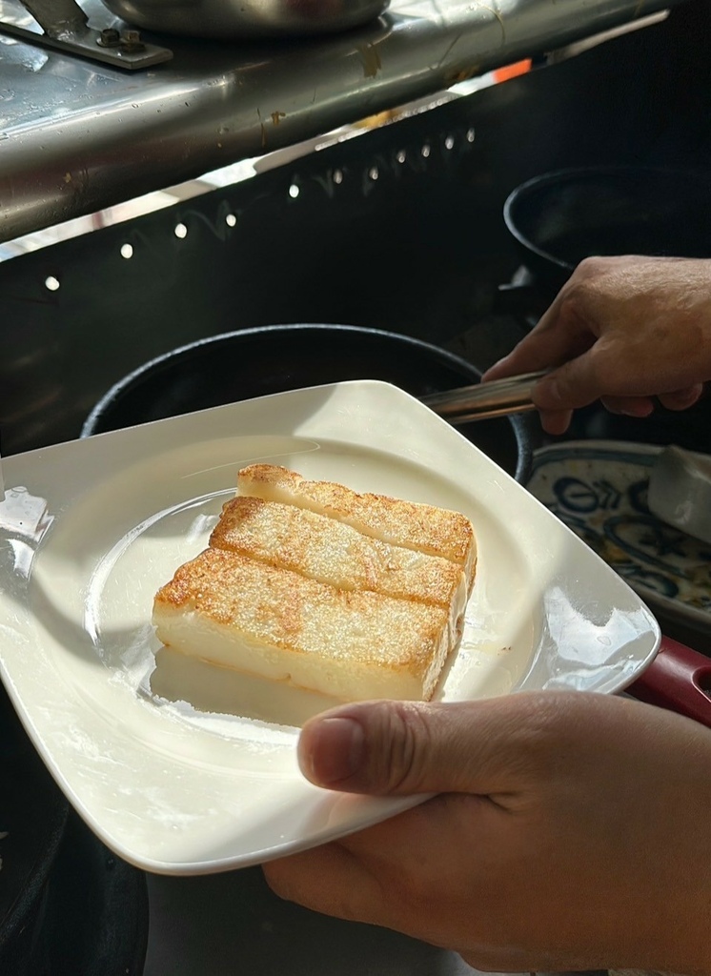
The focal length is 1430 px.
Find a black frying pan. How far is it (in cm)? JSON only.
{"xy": [300, 368], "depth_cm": 88.3}
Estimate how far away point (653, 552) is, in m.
0.91
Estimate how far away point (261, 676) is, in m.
0.66
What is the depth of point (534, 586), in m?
0.68
